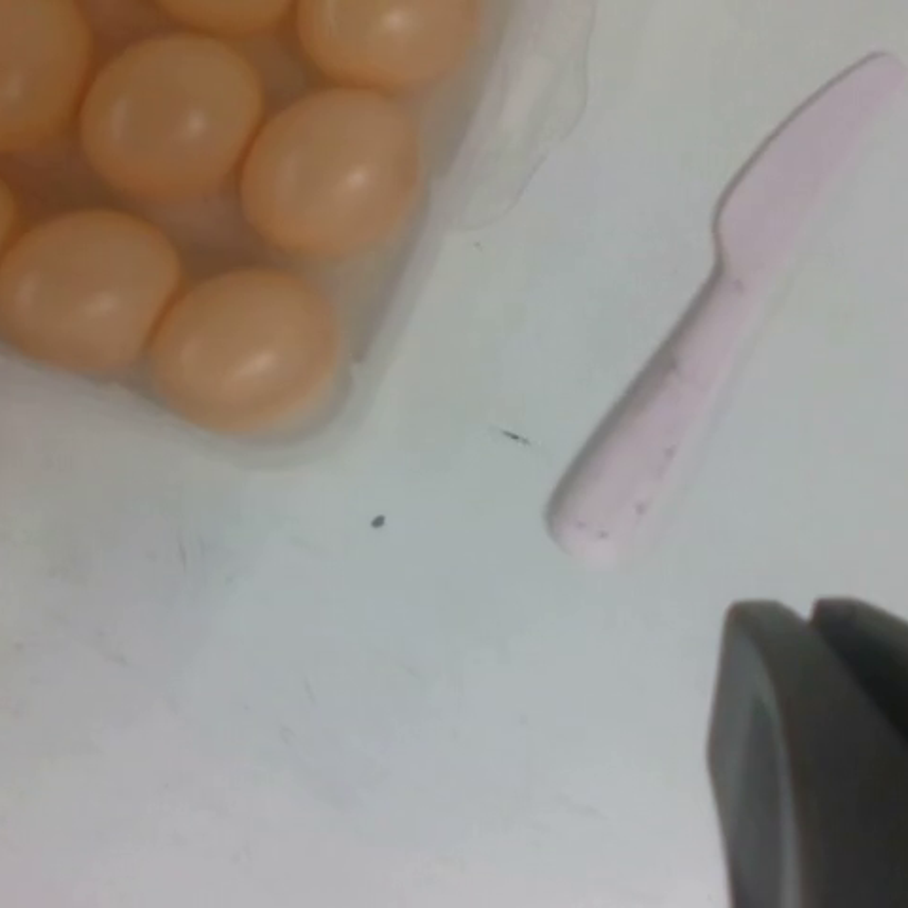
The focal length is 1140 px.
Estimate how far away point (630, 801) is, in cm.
32.6
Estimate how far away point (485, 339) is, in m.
0.341
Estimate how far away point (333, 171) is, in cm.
30.0
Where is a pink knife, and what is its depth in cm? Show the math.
Position in the image: (715, 313)
Opposite edges: (580, 554), (857, 63)
Apparent size = sqrt((857 - 580)**2 + (554 - 63)**2) = 564 px
True size ~ 16.7 cm
Depth = focal length * true size / apparent size = 1140 * 16.7 / 564 = 33.8 cm
